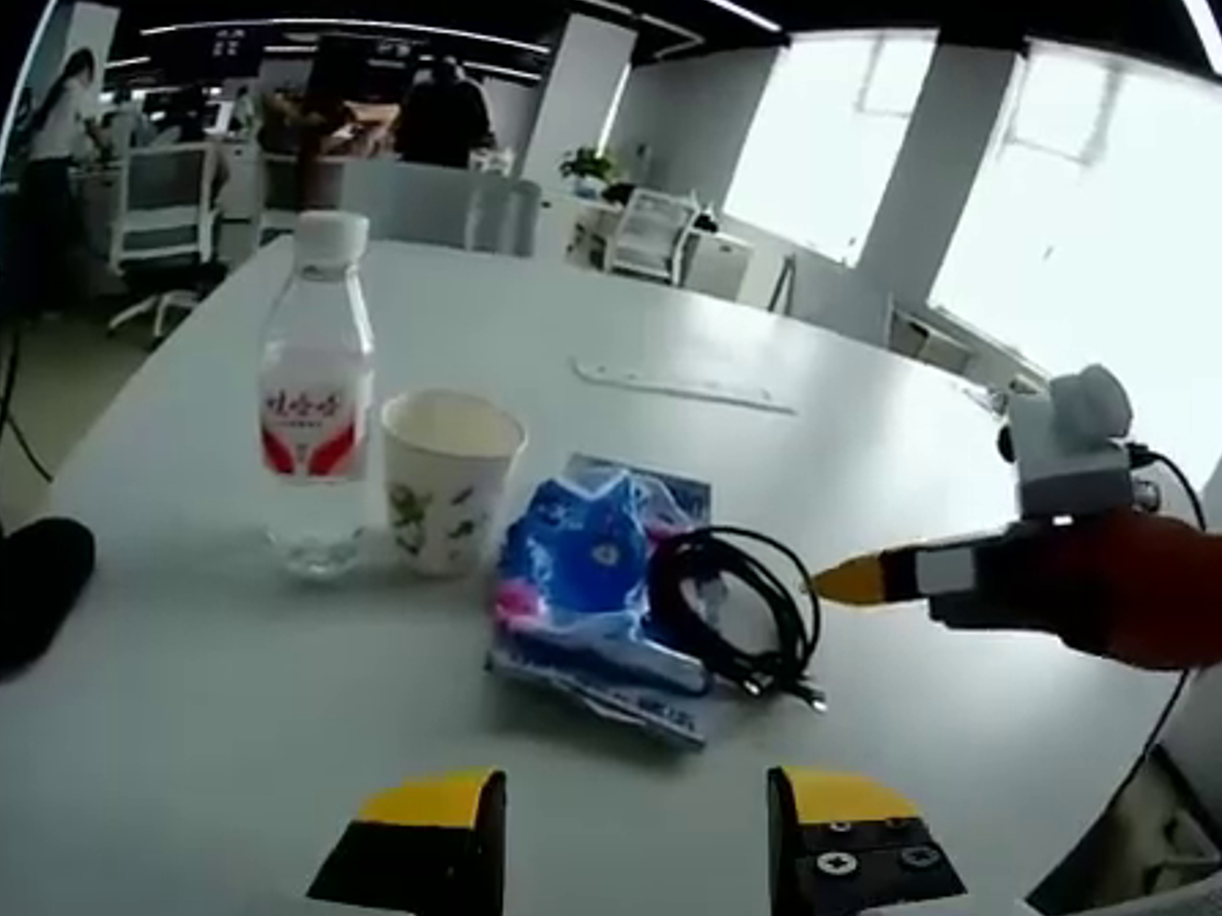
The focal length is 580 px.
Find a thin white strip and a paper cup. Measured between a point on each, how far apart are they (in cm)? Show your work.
Thin white strip: at (684, 386), depth ~ 64.5 cm
Paper cup: at (449, 479), depth ~ 25.0 cm
Offset in the image plane ~ 19.2 cm
Depth offset = 64.5 - 25.0 = 39.5 cm
Total distance = sqrt(offset in the image plane**2 + depth offset**2) = sqrt(19.2**2 + 39.5**2) = 43.9 cm
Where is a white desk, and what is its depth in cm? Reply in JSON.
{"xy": [157, 690], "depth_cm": 17.4}
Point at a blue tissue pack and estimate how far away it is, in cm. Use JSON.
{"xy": [594, 586], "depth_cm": 29.7}
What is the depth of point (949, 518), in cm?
58.2
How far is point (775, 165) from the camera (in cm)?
377.8
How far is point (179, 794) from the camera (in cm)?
14.7
